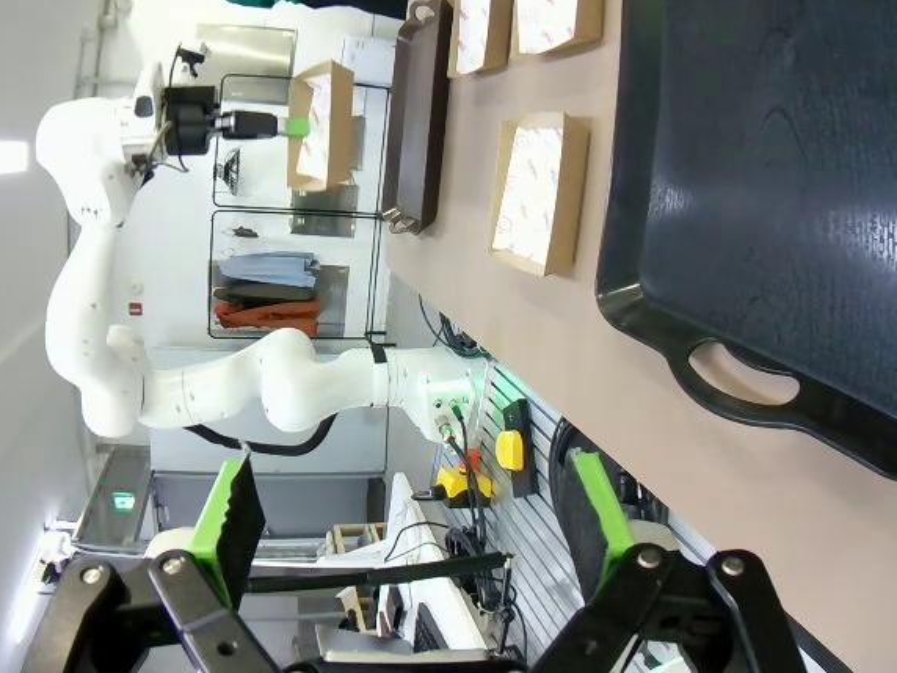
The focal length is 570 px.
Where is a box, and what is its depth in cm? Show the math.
Location: (543, 146)
Edges: (528, 272), (547, 113)
Apparent size = √((547 − 528)² + (272 − 113)²) = 160 px
True size ≈ 14.9 cm
Distance from the camera = focal length × true size ÷ apparent size = 570 × 14.9 ÷ 160 = 53.1 cm
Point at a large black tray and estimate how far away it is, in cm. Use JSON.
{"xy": [751, 221], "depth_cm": 28.0}
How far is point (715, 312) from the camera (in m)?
0.31
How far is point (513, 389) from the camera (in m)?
0.90
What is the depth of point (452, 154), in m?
0.79
